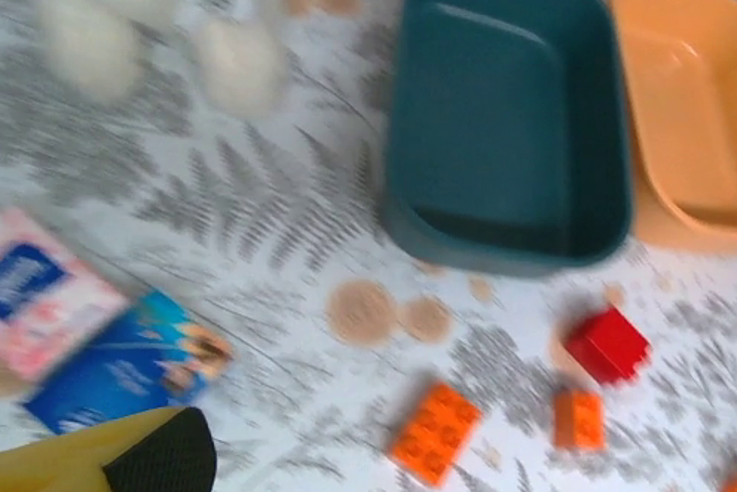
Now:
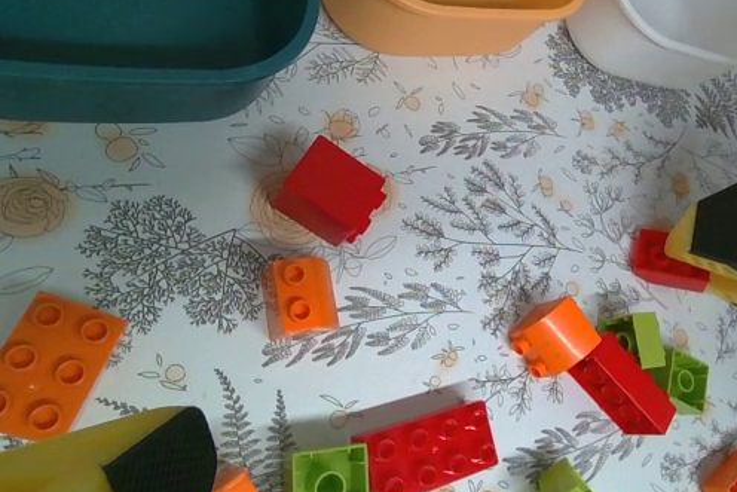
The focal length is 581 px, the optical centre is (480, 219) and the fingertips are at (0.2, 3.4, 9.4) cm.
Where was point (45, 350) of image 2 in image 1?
[440, 420]
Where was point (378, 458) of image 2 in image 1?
out of view
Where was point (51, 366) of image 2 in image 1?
[441, 431]
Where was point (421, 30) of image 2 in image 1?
[675, 228]
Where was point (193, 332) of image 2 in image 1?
[506, 428]
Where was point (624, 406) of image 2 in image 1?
out of view
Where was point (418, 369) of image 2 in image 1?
out of view
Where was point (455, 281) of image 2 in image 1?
[683, 434]
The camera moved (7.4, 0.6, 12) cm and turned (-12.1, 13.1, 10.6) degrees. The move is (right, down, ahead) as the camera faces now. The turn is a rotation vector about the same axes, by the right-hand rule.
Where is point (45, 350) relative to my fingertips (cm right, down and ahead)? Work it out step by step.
In image 1: (440, 420)
Lens distortion: small
With the camera's turn undone = (440, 420) rotated by (12.1, -13.1, -10.6) degrees = (335, 311)
Shift in x = 335 - 45 = 290 px
Pixels from centre = 335 - 480 = -145 px
Depth = (focal length × move right - pixels from centre × move ahead) / shift = (581 × 7.4 - (-145) × 12) / 290 = (4299.4 - (-1740)) / 290 = 6039.4 / 290 = 20.8 cm
Right of the camera ≈ -15.8 cm
Down from the camera ≈ 4.8 cm
From the fingertips = (right, down, depth) - fingertips = (-15.8, 4.8, 20.8) - (0.2, 3.4, 9.4) = (-16.0, 1.4, 11.4) cm
Between the fingers? no
